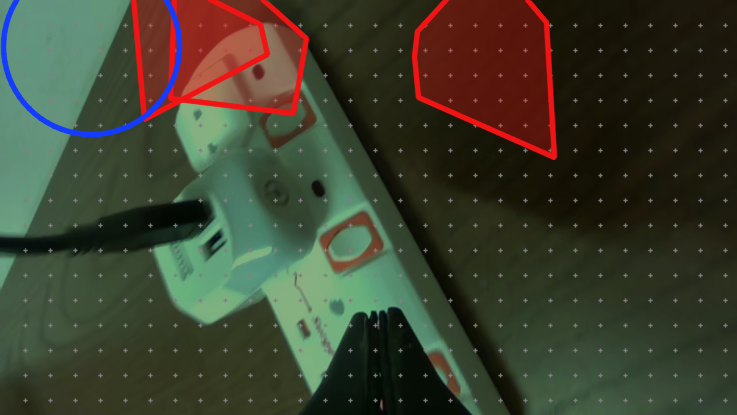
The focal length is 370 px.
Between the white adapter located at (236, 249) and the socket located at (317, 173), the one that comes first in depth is the white adapter.
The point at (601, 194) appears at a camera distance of eleven centimetres.
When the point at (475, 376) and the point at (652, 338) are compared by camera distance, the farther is the point at (475, 376).
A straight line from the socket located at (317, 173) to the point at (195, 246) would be five centimetres long.
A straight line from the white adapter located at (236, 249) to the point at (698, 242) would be thirteen centimetres long.
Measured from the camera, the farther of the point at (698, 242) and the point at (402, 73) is the point at (402, 73).
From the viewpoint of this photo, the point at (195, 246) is thirteen centimetres away.
